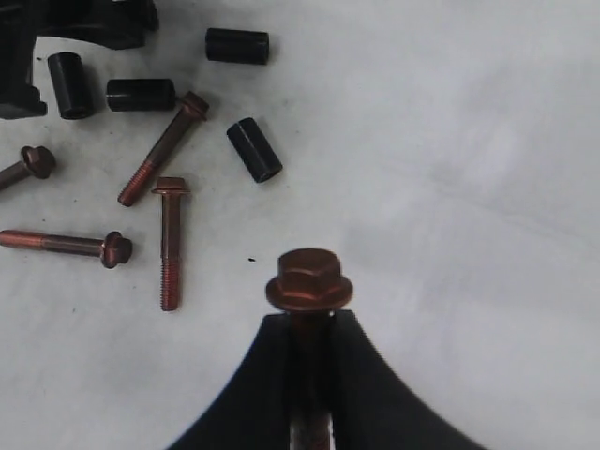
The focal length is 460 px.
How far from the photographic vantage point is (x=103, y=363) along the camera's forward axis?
26.2 centimetres

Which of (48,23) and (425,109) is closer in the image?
(48,23)

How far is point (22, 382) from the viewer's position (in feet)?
0.86

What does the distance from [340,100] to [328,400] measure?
195 mm

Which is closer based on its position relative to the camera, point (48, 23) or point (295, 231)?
point (48, 23)

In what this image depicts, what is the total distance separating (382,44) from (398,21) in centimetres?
1.7

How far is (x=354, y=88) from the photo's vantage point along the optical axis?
10.54 inches

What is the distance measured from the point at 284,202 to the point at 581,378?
19.0 cm

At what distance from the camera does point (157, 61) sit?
0.27 meters

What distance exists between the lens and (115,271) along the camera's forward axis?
265 millimetres

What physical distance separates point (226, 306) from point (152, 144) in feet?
0.34

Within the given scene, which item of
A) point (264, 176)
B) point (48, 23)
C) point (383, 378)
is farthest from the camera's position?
point (264, 176)

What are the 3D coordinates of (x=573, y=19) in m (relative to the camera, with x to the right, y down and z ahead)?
(0.154, -0.109, 0.266)

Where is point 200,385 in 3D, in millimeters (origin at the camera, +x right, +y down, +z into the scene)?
(-58, 99, 260)

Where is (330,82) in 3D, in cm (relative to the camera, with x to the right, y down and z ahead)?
(1.6, -7.3, 26.8)

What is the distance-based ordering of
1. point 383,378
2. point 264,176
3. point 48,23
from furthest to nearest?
point 264,176, point 48,23, point 383,378

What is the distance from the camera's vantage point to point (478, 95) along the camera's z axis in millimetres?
265

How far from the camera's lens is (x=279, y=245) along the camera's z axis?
10.39 inches

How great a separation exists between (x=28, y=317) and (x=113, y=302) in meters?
0.05

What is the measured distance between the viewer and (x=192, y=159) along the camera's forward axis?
0.27 m

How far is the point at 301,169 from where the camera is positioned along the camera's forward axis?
10.47 inches

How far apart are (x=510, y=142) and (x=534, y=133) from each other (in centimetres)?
1.5

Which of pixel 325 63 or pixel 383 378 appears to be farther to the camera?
pixel 325 63
